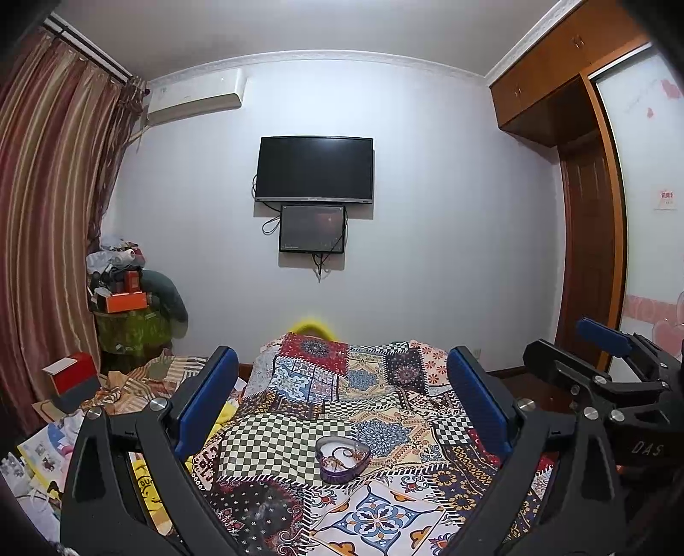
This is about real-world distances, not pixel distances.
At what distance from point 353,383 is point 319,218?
1.02 meters

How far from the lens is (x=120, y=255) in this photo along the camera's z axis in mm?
1253

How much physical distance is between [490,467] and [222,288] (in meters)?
1.70

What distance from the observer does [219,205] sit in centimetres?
157.7

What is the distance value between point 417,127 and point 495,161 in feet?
2.17

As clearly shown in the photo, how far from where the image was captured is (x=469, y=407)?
9.2 cm

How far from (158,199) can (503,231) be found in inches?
101.35

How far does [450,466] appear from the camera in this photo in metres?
0.34

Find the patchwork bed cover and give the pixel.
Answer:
[385,513]

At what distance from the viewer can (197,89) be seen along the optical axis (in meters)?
1.36

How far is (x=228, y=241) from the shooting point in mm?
1600

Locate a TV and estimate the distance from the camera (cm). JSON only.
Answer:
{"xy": [315, 169], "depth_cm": 151.6}

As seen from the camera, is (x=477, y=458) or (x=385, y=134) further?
(x=385, y=134)

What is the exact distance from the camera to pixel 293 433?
0.46m

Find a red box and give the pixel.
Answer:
(71, 379)

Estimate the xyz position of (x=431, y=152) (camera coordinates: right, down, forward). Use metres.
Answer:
(0.612, -0.853, 1.607)

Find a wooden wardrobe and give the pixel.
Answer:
[599, 214]

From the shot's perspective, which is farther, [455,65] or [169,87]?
[455,65]

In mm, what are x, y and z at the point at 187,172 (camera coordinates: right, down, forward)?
(-1119, -743, 1542)

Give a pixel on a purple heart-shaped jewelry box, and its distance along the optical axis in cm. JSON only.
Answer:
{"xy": [342, 460], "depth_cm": 37.9}

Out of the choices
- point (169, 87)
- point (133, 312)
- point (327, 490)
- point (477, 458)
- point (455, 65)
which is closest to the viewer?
point (327, 490)

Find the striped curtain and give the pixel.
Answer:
(43, 235)

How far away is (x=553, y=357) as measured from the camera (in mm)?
95
